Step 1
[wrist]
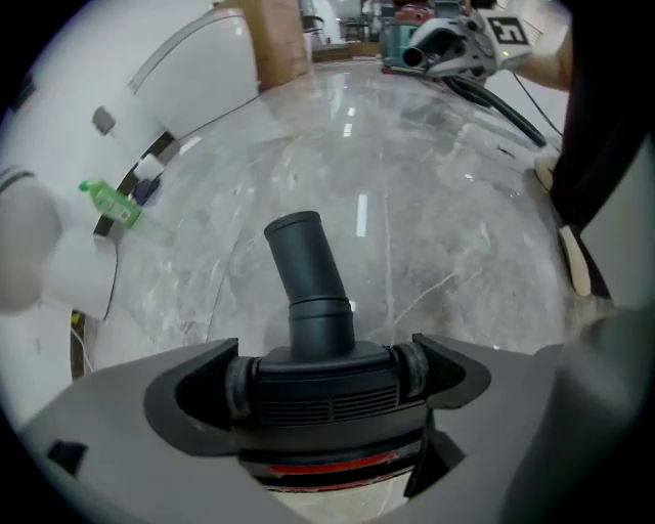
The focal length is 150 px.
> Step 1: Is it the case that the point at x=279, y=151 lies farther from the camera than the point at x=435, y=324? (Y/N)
Y
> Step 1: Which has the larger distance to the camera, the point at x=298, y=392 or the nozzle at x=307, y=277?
the nozzle at x=307, y=277
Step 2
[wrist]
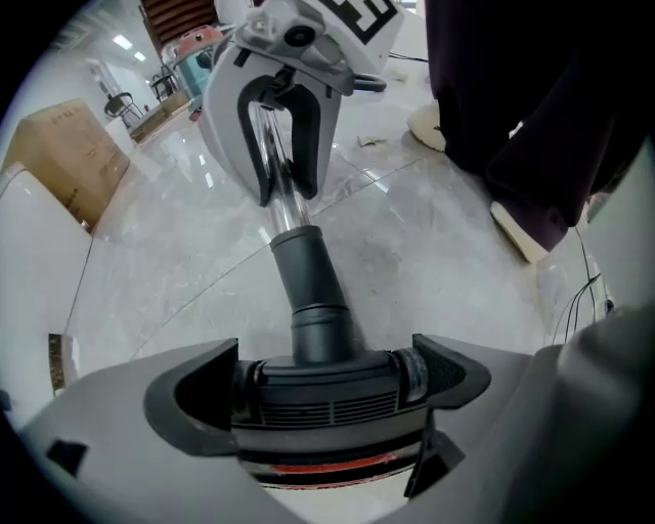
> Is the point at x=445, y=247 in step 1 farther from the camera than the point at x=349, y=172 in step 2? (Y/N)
N
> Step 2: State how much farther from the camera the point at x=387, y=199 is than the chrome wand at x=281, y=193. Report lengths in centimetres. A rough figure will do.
6 cm
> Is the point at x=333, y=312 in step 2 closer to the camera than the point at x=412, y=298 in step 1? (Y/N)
Y
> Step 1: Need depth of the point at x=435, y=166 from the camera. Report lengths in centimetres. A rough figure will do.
18 cm
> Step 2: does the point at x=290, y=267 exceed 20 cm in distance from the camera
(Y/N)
N
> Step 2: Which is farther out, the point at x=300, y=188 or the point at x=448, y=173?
the point at x=448, y=173
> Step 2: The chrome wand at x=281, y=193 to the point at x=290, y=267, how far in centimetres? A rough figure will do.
6 cm
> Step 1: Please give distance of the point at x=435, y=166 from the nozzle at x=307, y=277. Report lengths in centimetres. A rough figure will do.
24 cm
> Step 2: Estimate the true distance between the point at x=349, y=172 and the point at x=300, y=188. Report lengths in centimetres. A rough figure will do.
10 cm
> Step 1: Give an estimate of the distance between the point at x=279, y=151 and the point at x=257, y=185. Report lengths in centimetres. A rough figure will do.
9 cm
